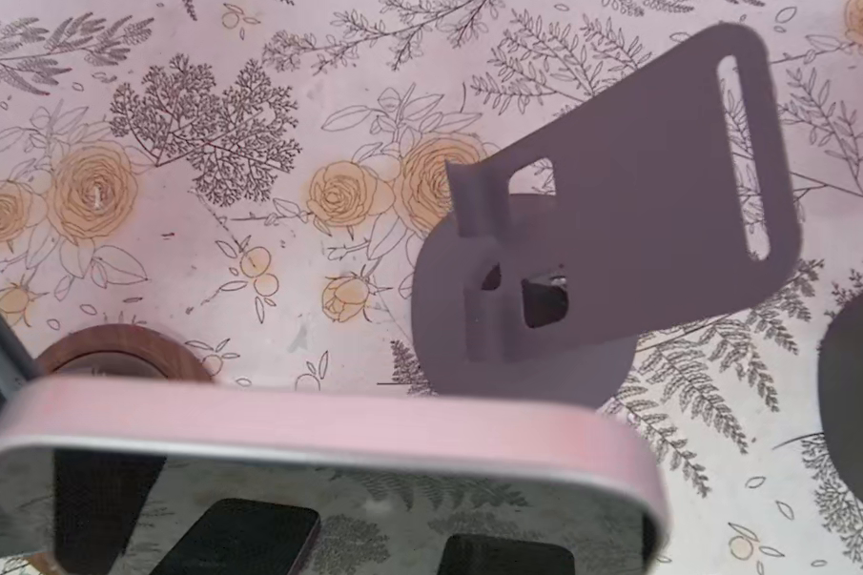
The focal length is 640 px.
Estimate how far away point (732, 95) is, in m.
0.140
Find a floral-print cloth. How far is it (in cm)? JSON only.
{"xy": [166, 132], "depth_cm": 27.1}
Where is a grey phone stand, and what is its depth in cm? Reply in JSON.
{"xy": [547, 278], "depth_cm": 17.6}
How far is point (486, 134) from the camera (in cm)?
25.5
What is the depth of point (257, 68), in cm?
27.1
